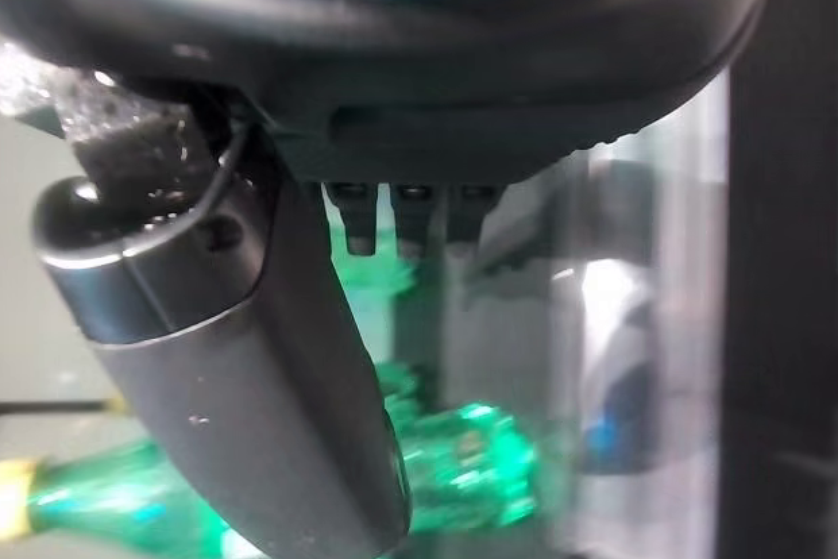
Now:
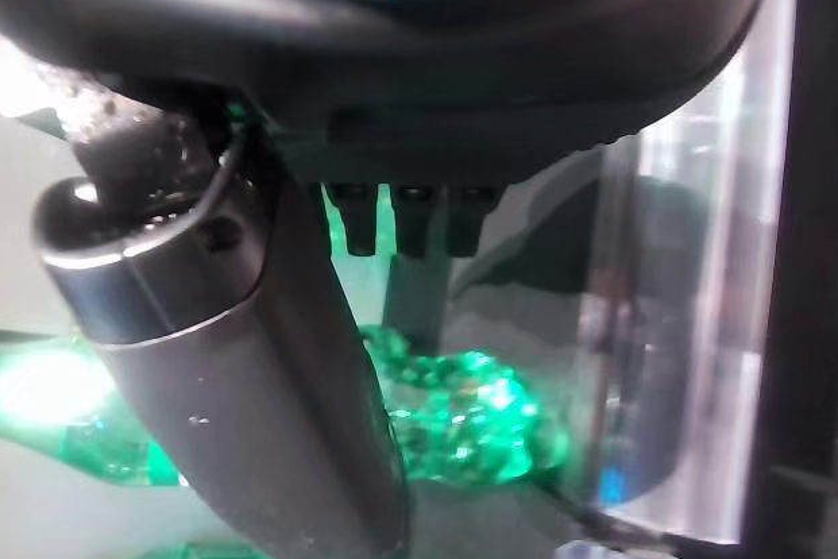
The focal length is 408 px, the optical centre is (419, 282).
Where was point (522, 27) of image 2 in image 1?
on the gripper
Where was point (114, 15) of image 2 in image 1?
on the gripper
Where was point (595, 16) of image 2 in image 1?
on the gripper
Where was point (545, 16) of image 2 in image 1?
on the gripper
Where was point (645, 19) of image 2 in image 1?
on the gripper
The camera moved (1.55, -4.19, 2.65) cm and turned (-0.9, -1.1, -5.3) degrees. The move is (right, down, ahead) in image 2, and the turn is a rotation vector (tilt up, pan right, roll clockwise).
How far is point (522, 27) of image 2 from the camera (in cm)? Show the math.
Same point in image 1: it moves with the camera, so can't triangulate
Estimated depth ≈ 3.5 cm
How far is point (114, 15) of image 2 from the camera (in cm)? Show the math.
Same point in image 1: it moves with the camera, so can't triangulate
Estimated depth ≈ 3.2 cm
